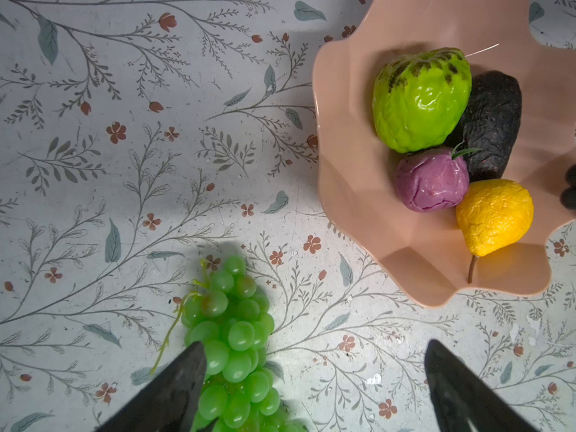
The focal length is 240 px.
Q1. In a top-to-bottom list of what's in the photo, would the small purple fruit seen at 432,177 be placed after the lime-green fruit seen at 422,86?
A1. yes

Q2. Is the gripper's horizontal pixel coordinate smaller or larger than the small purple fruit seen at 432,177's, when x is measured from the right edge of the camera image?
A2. larger

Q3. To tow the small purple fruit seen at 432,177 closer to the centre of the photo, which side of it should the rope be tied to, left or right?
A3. left

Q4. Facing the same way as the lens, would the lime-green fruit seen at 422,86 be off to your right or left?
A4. right

